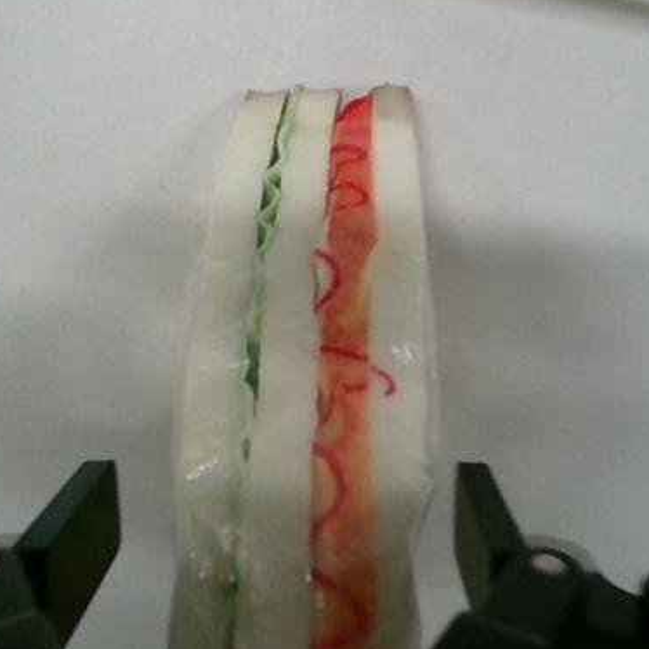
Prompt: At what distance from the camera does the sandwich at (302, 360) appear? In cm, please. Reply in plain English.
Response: The scene depth at the sandwich at (302, 360) is 13.6 cm.

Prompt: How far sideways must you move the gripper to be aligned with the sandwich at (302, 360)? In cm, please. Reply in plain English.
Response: For the fingers to line up with the sandwich at (302, 360), the hand should shift 0.4 cm right.

